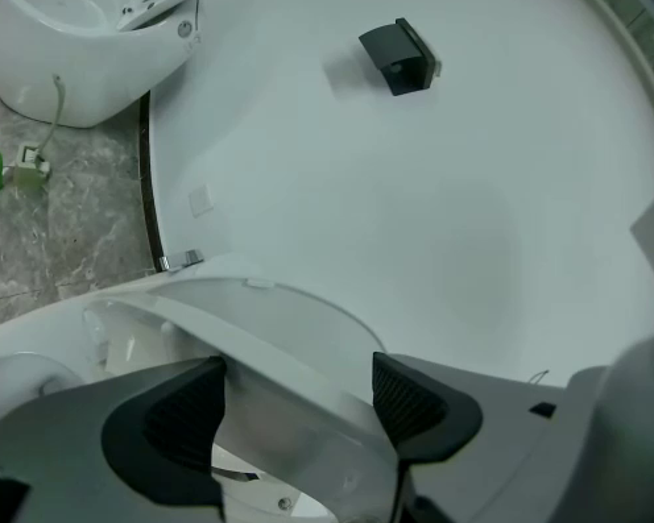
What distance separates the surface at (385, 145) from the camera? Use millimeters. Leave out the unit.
445
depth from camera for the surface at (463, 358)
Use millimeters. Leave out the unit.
460
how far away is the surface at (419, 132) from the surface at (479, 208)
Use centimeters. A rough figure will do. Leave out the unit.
23
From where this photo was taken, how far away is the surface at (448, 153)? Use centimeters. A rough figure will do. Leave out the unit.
42
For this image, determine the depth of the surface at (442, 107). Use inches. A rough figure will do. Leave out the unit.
16
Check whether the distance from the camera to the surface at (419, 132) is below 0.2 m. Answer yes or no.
no
